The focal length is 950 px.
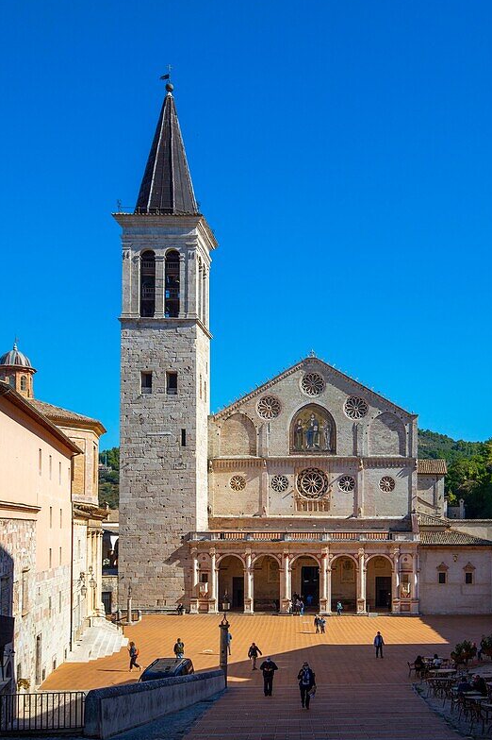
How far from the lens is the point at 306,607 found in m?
56.8

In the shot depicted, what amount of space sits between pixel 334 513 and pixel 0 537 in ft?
122

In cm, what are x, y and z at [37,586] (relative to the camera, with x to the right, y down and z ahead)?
(-598, 619, 2757)

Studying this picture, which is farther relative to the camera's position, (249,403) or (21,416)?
(249,403)

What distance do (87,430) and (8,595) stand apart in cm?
2421

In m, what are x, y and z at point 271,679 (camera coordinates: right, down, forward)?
(0.71, 8.44, 26.25)

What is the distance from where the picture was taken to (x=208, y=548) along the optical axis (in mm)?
54843

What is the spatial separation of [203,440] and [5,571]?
3387 cm

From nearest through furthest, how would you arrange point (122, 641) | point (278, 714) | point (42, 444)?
point (278, 714) → point (42, 444) → point (122, 641)

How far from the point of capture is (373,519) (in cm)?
5698

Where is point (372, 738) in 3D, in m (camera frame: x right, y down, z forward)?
(2.26, 6.54, 17.04)

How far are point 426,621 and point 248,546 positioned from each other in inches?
425

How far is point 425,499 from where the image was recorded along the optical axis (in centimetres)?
6716

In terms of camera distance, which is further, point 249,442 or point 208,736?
point 249,442

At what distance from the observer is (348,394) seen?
192 feet

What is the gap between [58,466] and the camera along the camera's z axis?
3278 cm

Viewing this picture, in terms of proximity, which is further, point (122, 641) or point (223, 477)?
point (223, 477)

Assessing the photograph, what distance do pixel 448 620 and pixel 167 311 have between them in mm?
23777

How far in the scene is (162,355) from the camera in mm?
56193

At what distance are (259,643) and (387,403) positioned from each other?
64.5ft

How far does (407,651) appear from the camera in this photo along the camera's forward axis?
40.0 meters

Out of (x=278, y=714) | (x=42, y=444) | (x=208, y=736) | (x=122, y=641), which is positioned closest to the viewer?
(x=208, y=736)

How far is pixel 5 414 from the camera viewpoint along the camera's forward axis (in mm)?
23612
